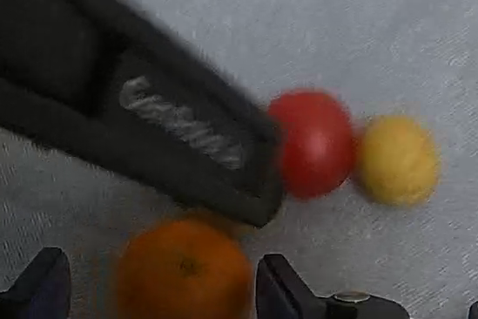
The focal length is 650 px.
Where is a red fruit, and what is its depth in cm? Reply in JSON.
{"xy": [317, 129], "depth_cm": 19.1}
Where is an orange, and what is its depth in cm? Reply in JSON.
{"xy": [181, 274], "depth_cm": 16.6}
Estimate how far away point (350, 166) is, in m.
0.193
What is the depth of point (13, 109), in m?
0.078
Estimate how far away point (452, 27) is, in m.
0.217
